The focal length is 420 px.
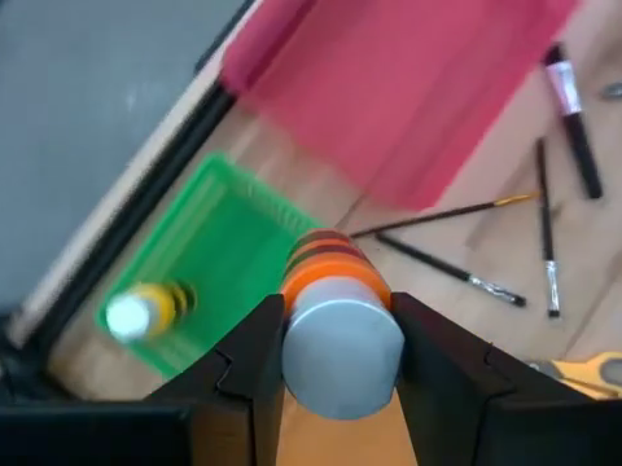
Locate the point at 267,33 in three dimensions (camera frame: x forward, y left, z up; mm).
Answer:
(339, 35, 162)

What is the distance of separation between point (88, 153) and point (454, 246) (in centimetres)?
120.5

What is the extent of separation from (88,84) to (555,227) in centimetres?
133.1

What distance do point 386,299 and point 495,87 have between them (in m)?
0.33

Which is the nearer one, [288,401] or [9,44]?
[288,401]

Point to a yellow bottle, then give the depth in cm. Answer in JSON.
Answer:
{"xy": [147, 312], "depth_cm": 25.4}

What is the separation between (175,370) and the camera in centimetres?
30.1

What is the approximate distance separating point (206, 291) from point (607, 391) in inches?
13.23

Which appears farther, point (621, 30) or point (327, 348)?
point (621, 30)

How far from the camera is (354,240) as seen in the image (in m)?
0.36

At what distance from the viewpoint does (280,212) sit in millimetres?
322

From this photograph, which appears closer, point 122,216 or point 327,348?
point 327,348

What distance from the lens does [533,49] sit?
328 millimetres

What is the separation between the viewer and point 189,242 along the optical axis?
35.2 cm

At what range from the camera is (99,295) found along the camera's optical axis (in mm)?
354

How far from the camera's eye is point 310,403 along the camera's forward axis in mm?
87

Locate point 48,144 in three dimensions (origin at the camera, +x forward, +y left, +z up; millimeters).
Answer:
(1238, 792, 268)

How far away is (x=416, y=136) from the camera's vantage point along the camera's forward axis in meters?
0.36
